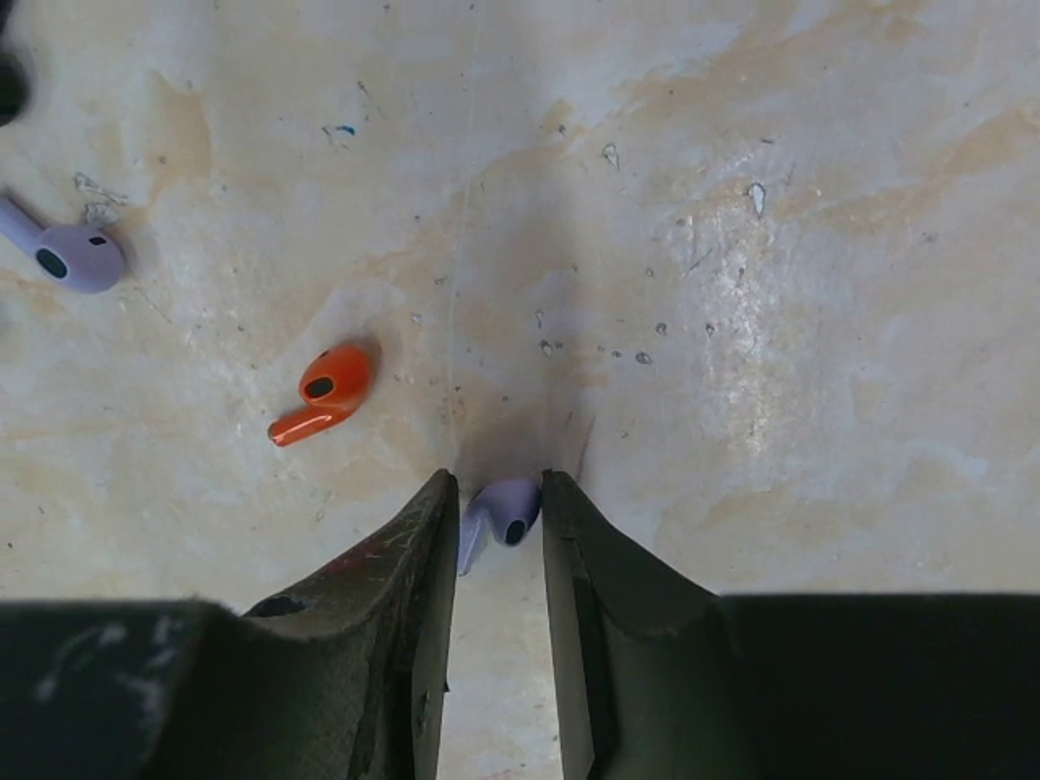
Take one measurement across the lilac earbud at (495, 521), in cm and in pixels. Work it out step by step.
Physical size ≈ 1.5 cm
Edge pixels: (478, 492), (510, 547)
Size in the image = √((510 − 478)² + (547 − 492)²) = 64 px
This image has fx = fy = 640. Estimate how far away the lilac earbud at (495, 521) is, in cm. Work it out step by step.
Distance from the camera = focal length × physical size ÷ size in the image = 640 × 1.5 ÷ 64 = 15.0 cm
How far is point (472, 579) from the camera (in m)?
0.162
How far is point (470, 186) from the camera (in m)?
0.129
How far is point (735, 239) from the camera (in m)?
0.129
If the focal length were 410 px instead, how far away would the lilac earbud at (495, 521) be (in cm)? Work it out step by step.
Distance from the camera = focal length × physical size ÷ size in the image = 410 × 1.5 ÷ 64 = 9.6 cm
